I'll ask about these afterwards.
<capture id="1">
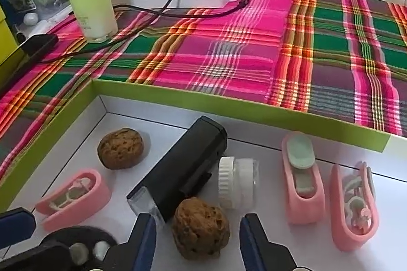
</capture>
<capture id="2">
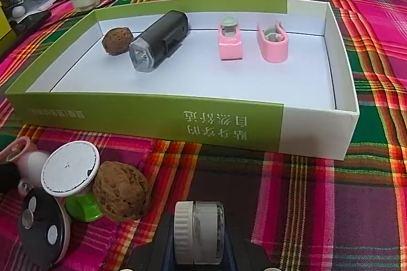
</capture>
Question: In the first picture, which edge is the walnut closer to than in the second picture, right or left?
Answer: right

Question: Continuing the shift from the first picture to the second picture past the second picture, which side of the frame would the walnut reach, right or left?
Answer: left

